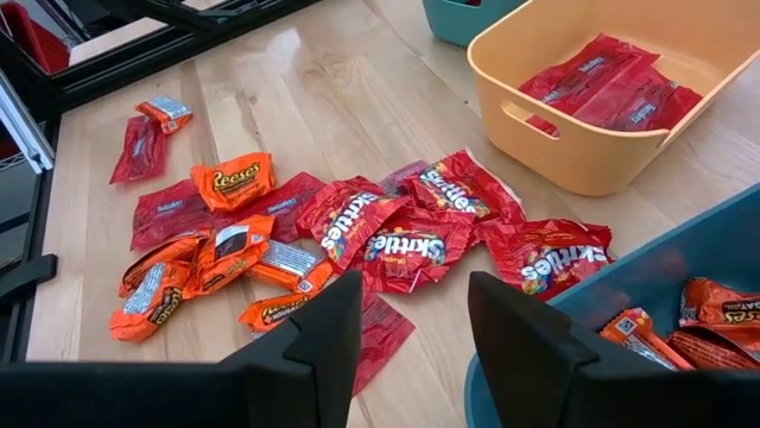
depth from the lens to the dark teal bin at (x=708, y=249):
20.0 cm
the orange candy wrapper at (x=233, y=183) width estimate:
6.3 cm
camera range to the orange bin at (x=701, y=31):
31.0 cm
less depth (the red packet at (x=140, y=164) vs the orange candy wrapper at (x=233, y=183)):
The orange candy wrapper
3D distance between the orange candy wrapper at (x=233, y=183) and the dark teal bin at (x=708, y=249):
33.4 cm
